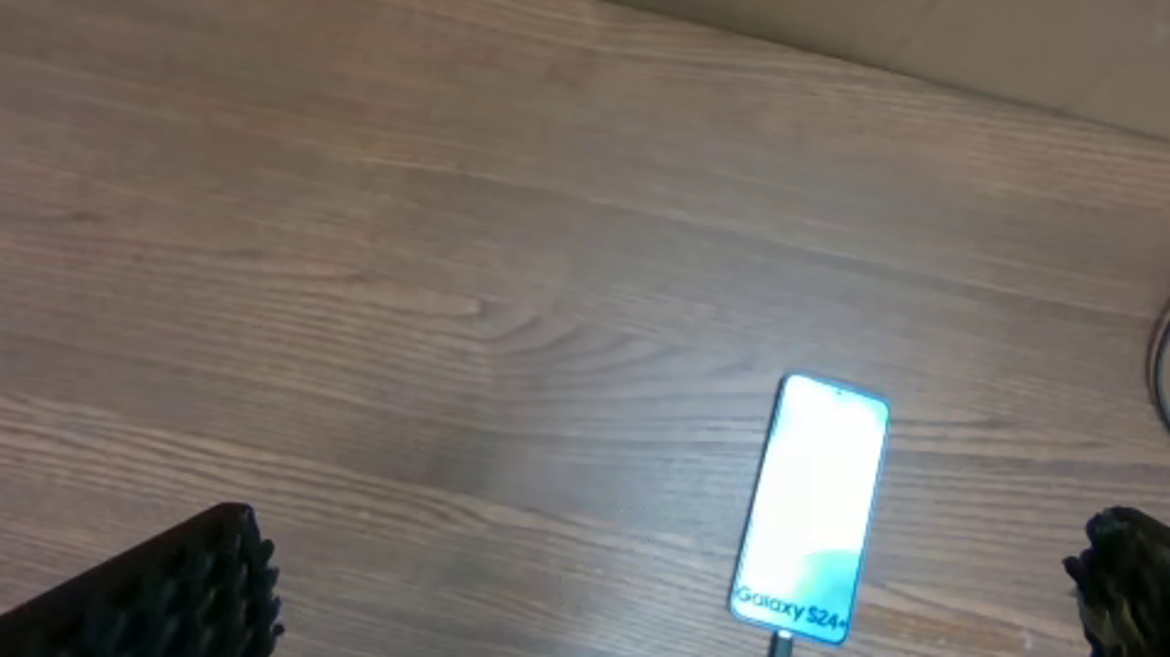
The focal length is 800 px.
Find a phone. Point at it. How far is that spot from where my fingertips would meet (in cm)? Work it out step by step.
Where the fingertips would meet: at (649, 553), depth: about 9.5 cm
Phone: at (810, 518), depth: about 50.6 cm
Ahead = object depth - fingertip depth = 50.6 - 9.5 = 41.1 cm
Right of the fingertips: about 9.8 cm
Down from the fingertips: about 12.3 cm
Distance = sqrt(ahead^2 + right^2 + down^2) = sqrt(41.1^2 + 9.8^2 + 12.3^2) = 44.0 cm
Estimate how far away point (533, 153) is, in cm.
56.8
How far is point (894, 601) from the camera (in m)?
0.504
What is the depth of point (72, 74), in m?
0.543
